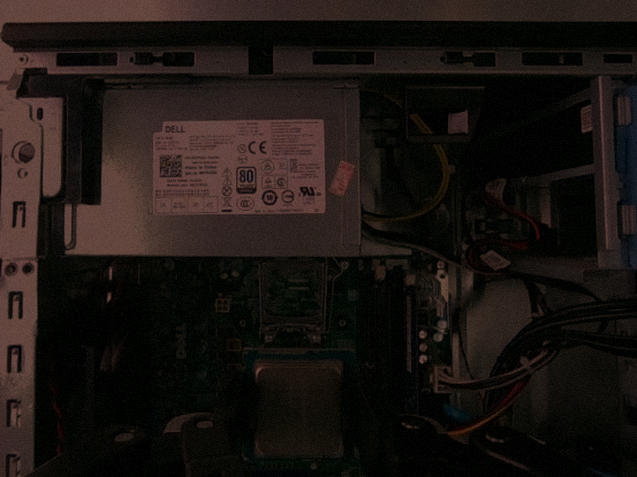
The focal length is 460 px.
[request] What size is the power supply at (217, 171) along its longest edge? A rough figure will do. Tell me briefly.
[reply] Roughly 12 cm at its longest.
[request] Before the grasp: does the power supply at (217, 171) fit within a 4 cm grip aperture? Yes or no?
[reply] No
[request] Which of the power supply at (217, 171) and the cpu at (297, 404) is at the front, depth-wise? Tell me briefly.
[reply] Going with the cpu.
